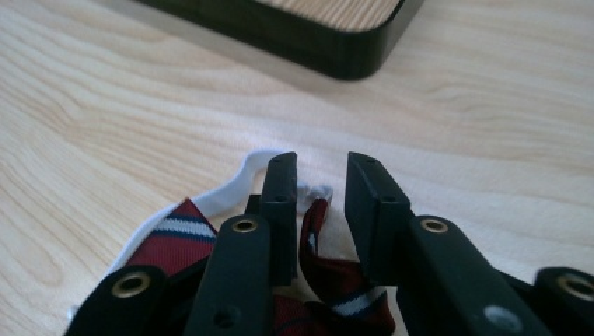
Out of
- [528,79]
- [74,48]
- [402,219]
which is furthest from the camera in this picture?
[74,48]

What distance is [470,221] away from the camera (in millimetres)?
116

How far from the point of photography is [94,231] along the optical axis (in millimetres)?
127

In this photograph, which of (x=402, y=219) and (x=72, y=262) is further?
(x=72, y=262)

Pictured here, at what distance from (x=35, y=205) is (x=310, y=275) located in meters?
0.13

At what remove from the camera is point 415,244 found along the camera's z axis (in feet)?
0.21

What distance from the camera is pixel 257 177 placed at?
12.7 cm

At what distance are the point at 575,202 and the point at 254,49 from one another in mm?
161

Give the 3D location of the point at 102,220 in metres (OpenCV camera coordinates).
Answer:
(-0.082, 0.022, 0.129)

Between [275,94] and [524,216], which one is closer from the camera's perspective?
[524,216]

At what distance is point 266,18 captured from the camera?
0.468 feet

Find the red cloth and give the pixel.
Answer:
[178, 235]

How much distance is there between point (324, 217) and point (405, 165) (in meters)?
0.05

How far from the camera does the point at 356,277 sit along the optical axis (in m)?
0.09

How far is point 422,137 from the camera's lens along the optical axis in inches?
5.28

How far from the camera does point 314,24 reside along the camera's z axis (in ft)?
0.42

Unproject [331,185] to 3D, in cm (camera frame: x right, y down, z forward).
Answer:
(1.4, 0.7, 12.1)

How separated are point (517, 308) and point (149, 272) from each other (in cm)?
6.5
